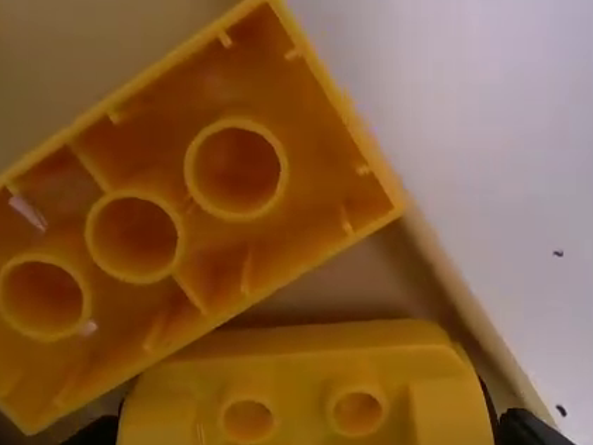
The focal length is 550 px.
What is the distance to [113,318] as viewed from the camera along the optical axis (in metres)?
0.081

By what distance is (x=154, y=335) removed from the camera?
79mm

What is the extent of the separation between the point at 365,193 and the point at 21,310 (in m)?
0.050

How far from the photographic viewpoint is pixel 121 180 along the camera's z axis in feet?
0.242

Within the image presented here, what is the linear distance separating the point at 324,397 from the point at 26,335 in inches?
1.71

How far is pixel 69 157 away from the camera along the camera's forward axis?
0.072 meters

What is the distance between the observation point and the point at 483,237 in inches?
4.04

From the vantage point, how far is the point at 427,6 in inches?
3.55

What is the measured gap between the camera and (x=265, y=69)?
2.84 inches

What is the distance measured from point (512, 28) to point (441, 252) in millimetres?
40

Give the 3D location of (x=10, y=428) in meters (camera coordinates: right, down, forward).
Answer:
(-0.059, 0.043, 0.113)

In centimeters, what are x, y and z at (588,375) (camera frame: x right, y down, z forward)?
(6.1, 3.2, 11.2)

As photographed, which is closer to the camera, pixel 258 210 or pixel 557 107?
pixel 258 210

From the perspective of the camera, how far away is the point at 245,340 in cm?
8.8

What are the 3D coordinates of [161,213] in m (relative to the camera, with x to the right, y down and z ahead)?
(-0.019, -0.001, 0.078)

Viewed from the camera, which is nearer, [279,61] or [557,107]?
[279,61]

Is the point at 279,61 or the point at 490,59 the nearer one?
the point at 279,61

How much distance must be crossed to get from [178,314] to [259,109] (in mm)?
31

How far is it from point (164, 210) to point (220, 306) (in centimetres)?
1.5

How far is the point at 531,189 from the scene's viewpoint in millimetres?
100

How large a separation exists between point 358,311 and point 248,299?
3.5cm
